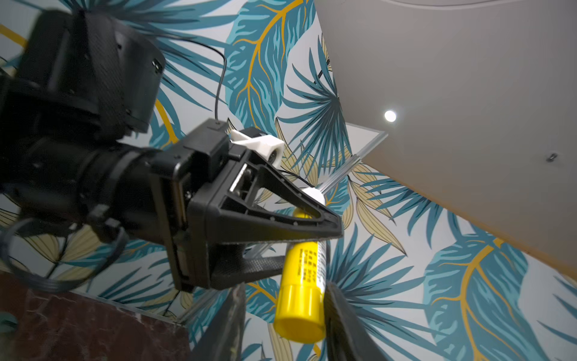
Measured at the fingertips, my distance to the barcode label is 33mm.
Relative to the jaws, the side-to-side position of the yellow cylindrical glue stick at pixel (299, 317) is 6mm to the right.
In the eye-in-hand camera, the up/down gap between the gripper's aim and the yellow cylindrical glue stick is 3mm down.
